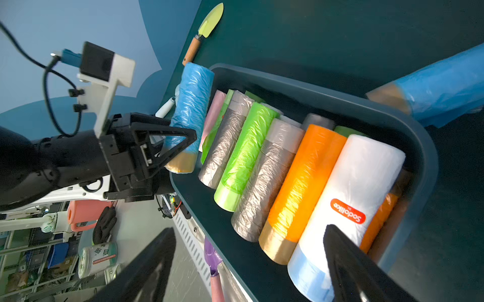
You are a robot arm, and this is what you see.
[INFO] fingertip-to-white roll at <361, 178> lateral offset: 9.9 cm right
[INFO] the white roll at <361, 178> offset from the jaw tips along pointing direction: 5.9 cm
